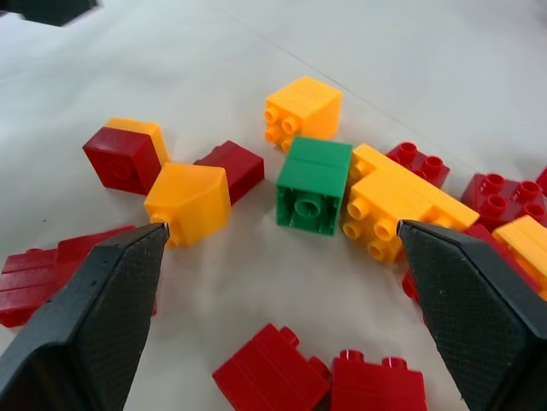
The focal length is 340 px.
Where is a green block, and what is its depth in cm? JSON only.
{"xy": [312, 179], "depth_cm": 15.4}
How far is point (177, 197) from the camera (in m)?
0.146
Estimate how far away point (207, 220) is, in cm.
15.9
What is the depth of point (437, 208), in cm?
14.2
